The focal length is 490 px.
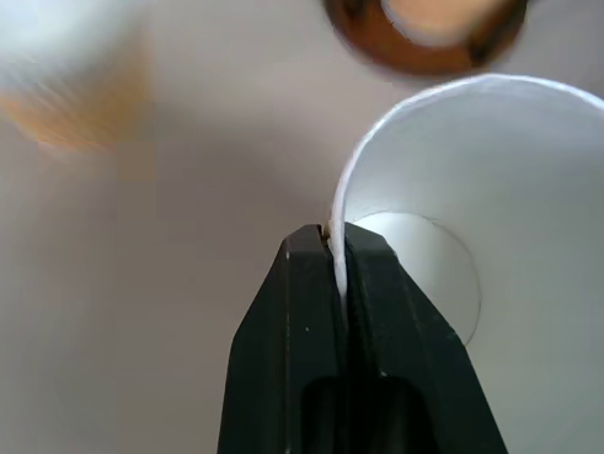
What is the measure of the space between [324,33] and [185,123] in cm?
8.7

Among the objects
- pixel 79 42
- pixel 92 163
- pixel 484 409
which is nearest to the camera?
pixel 484 409

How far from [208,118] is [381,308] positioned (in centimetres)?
17.9

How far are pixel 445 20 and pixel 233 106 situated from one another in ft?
0.35

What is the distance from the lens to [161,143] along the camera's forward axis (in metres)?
0.22

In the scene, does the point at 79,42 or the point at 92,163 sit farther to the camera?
the point at 92,163

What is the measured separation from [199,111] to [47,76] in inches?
3.60

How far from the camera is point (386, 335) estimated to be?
6.4 centimetres

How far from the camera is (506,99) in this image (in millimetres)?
84

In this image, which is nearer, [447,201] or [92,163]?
[447,201]

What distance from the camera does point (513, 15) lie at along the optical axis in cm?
23.6

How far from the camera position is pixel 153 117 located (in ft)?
0.73

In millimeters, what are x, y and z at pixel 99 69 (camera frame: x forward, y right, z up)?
(153, -67, 52)

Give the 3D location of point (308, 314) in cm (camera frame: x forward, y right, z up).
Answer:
(6.6, 0.1, -1.2)

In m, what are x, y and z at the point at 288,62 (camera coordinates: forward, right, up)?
(0.240, -0.007, 0.083)

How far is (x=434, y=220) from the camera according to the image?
152 mm

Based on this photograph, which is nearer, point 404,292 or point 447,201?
point 404,292

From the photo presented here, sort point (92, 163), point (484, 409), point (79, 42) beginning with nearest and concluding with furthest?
point (484, 409) < point (79, 42) < point (92, 163)

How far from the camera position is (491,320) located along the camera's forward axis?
14.9cm

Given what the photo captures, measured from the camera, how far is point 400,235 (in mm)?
154

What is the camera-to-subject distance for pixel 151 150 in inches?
8.59

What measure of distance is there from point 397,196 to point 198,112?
0.399 ft

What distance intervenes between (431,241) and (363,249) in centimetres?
8.3
